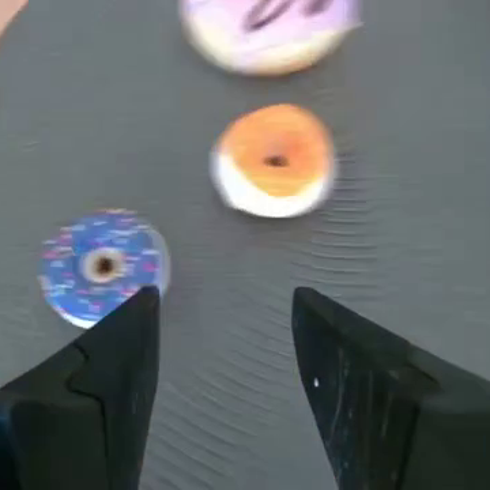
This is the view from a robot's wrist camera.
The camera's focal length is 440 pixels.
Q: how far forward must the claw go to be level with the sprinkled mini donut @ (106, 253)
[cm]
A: 6.5
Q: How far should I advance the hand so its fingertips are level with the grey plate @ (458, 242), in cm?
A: 7.7
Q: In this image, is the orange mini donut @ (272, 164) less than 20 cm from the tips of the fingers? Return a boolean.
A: true
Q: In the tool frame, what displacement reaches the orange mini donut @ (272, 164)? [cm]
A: right 2.6, then up 2.4, then forward 8.0
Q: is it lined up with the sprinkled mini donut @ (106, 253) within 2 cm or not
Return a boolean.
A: false
